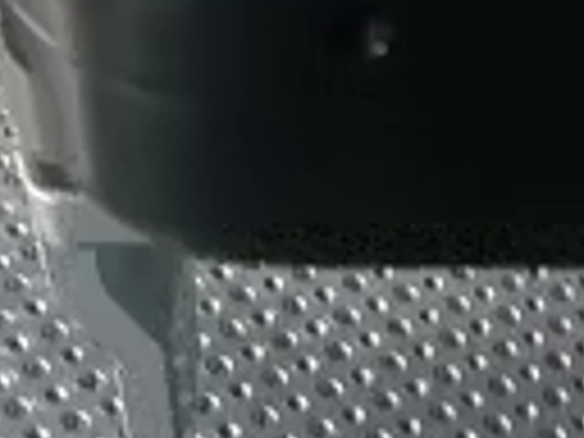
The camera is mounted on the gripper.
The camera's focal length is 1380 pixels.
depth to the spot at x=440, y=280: 541 mm
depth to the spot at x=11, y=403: 463 mm
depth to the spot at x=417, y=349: 508 mm
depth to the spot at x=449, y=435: 472 mm
